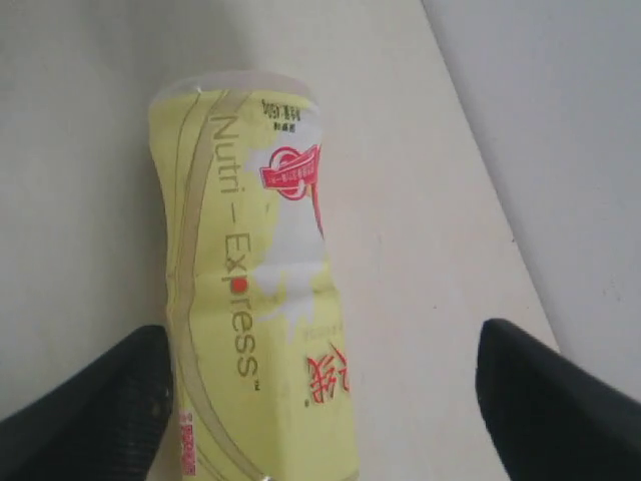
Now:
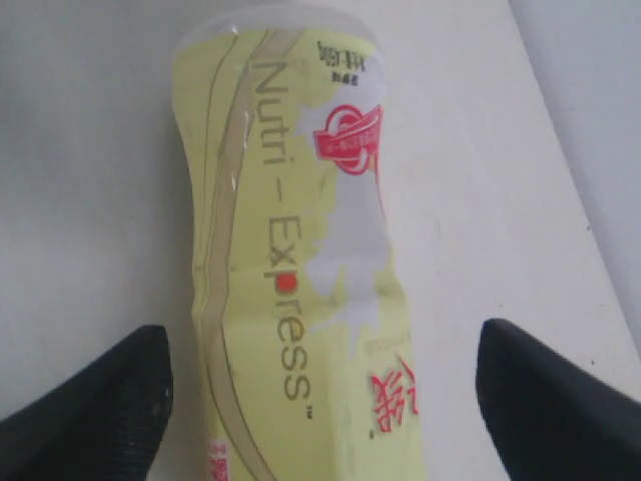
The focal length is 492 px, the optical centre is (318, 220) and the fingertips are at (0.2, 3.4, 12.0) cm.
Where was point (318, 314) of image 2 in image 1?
[264, 309]
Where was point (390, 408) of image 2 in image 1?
[323, 384]
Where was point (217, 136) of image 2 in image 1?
[184, 171]
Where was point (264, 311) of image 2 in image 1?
[222, 307]
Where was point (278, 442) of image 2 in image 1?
[233, 409]
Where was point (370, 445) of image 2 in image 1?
[305, 411]
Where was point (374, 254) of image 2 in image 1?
[310, 262]
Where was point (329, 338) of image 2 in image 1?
[272, 328]
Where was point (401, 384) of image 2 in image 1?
[333, 365]
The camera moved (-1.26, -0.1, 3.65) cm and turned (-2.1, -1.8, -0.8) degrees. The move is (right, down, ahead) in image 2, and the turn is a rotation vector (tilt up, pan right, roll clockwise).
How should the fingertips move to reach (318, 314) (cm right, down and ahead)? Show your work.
Match in image 1: (264, 309)
Lens distortion: small
Corrected for the turn = (264, 309) rotated by (2.1, 1.8, 0.8) degrees = (279, 290)
Parallax in x = 279 - 318 = -39 px
Pixels from centre = 279 - 318 = -39 px
Depth = (focal length * move right - pixels from centre * move ahead) / parallax = (492 * (-1.26) - (-39) * 3.65) / (-39) = (-619.92 - (-142.35)) / (-39) = -477.57 / (-39) = 12.2 cm
Right of the camera = (x - centre x) * depth / focal length = (318 - 318) * 12.2 / 492 = 0.0 cm
Down from the camera = (y - centre y) * depth / focal length = (314 - 220) * 12.2 / 492 = 2.3 cm
From the fingertips = (right, down, depth) - fingertips = (0.0, 2.3, 12.2) - (0.2, 3.4, 12.0) = (-0.2, -1.1, 0.2) cm
Between the fingers? maybe
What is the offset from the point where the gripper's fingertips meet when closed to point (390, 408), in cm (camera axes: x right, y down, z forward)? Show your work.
Match in image 1: (323, 384)
Lens distortion: small
Corrected for the turn = (323, 384) rotated by (2.1, 1.8, 0.8) degrees = (336, 364)
Parallax in x = 336 - 390 = -54 px
Pixels from centre = 336 - 318 = 18 px
Depth = (focal length * move right - pixels from centre * move ahead) / parallax = (492 * (-1.26) - 18 * 3.65) / (-54) = (-619.92 - 65.7) / (-54) = -685.62 / (-54) = 12.7 cm
Right of the camera = (x - centre x) * depth / focal length = (390 - 318) * 12.7 / 492 = 1.9 cm
Down from the camera = (y - centre y) * depth / focal length = (408 - 220) * 12.7 / 492 = 4.9 cm
From the fingertips = (right, down, depth) - fingertips = (1.9, 4.9, 12.7) - (0.2, 3.4, 12.0) = (1.7, 1.5, 0.7) cm
Between the fingers? maybe
